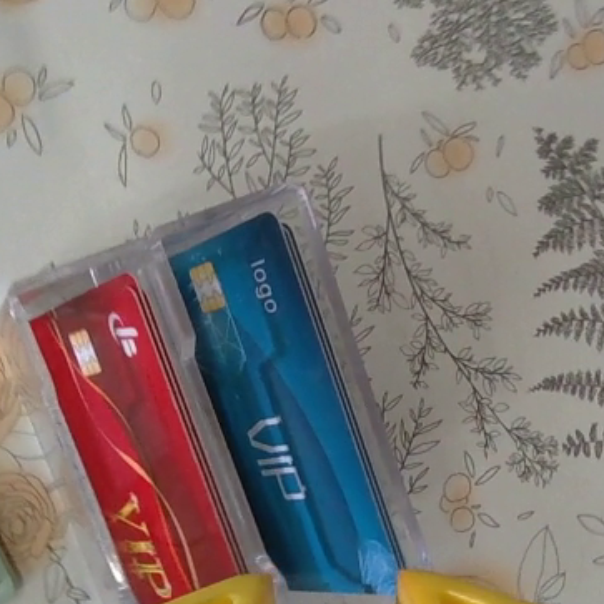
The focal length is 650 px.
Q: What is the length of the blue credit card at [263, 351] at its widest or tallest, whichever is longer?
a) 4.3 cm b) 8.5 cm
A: b
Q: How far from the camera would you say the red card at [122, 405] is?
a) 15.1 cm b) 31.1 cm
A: a
